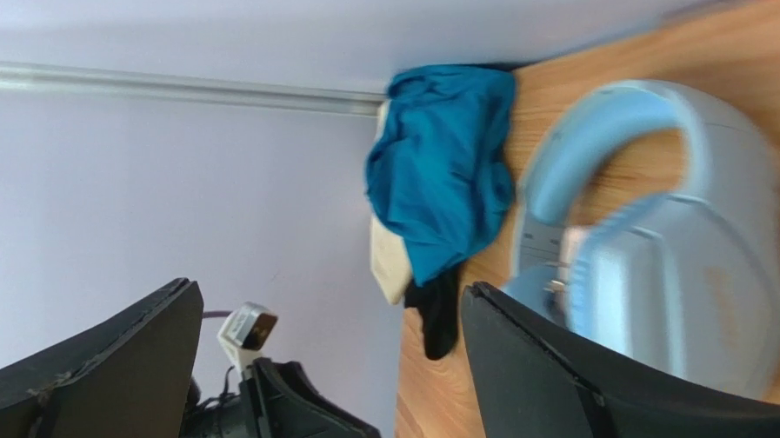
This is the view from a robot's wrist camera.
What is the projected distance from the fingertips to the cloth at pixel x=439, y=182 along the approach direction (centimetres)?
30.4
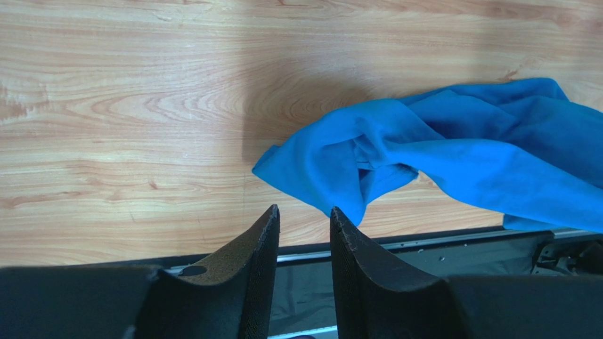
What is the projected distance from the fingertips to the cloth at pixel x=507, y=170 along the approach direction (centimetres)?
8.2
